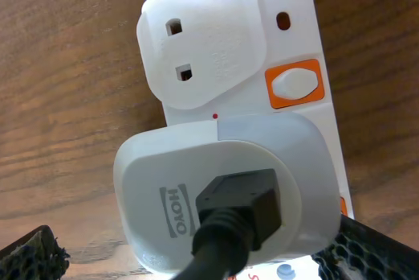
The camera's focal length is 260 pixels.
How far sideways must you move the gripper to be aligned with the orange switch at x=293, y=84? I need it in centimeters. Right: 4.6 cm
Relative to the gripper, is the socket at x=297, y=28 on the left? No
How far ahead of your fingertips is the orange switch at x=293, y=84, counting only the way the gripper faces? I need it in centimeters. About 2.8 cm
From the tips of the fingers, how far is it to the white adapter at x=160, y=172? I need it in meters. About 0.030 m
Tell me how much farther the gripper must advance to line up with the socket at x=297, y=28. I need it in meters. About 0.035 m
